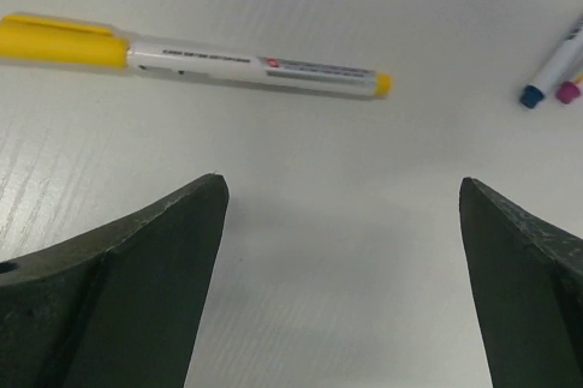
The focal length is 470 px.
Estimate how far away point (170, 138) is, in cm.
18.1
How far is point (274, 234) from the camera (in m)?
0.200
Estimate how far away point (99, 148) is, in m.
0.173
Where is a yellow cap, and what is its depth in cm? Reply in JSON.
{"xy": [29, 37], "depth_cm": 15.2}
